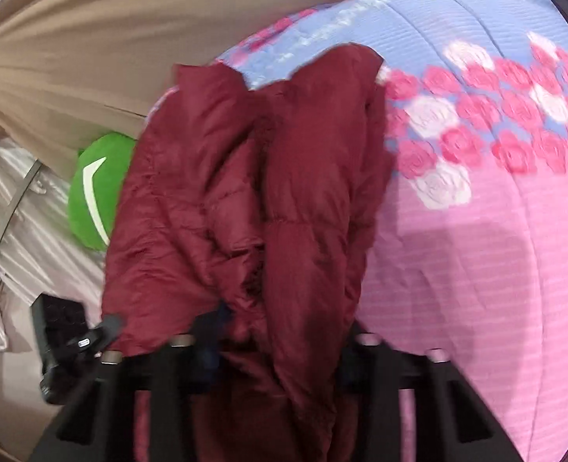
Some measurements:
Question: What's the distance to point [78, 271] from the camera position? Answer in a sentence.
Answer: The distance between the lens and point [78, 271] is 56.1 centimeters.

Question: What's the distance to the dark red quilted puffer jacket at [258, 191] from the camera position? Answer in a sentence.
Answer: The distance between the lens and the dark red quilted puffer jacket at [258, 191] is 13.6 centimeters.

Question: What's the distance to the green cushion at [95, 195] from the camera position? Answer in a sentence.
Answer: The distance between the lens and the green cushion at [95, 195] is 53.8 centimeters.

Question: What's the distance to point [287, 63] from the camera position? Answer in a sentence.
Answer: The distance between the lens and point [287, 63] is 26.6 centimeters.

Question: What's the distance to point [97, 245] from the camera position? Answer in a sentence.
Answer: The distance between the lens and point [97, 245] is 60.0 centimeters.

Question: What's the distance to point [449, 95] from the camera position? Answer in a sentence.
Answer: The distance between the lens and point [449, 95] is 12.9 centimeters.

